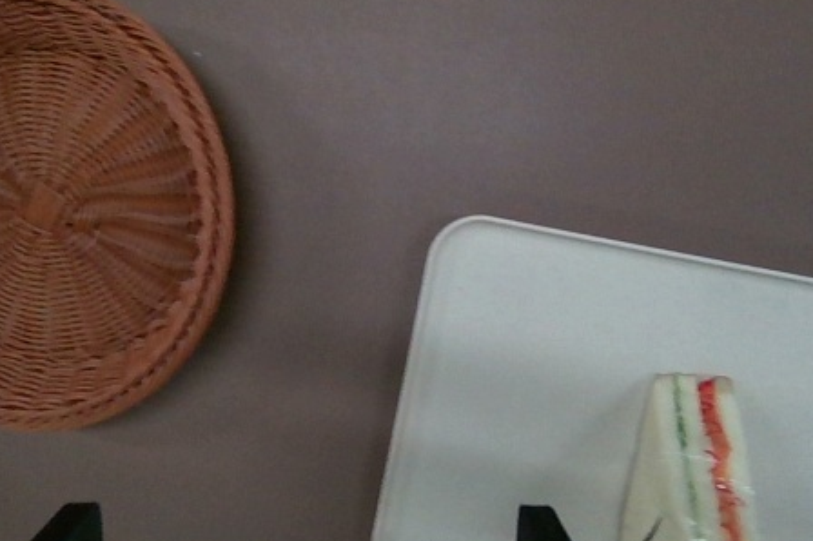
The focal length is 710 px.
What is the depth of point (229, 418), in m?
0.506
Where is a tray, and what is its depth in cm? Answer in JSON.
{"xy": [545, 353], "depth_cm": 47.1}
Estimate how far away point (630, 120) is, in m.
0.449
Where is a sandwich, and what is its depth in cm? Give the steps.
Pixel: (695, 487)
Edge pixels: (626, 493), (750, 493)
Size in the image = 750 − 626 = 124 px
Physical size ≈ 7.6 cm
Distance from the camera = focal length × physical size ÷ size in the image = 710 × 7.6 ÷ 124 = 43.5 cm
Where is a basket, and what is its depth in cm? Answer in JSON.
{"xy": [26, 195], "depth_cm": 49.3}
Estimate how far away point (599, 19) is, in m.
0.445
